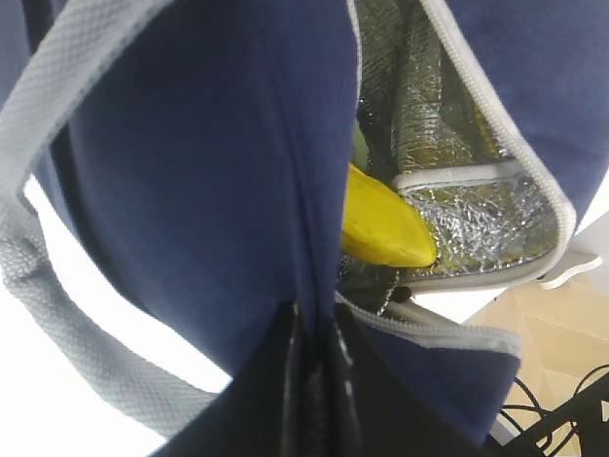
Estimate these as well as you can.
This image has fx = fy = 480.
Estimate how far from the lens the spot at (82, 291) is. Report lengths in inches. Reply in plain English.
Seen from the camera, the spot at (82, 291) lies at a depth of 10.4 in.
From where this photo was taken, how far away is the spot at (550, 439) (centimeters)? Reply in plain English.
In camera coordinates, the spot at (550, 439) has a depth of 61.3 cm.
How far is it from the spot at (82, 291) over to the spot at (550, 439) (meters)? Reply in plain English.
Measured point to point, the spot at (82, 291) and the spot at (550, 439) are 0.599 m apart.
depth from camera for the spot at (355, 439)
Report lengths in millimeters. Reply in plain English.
The spot at (355, 439) has a depth from the camera of 66 mm.
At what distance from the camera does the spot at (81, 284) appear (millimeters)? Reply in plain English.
Along the camera's viewing axis, the spot at (81, 284) is 263 mm out.
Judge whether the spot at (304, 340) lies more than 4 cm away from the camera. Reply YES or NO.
YES
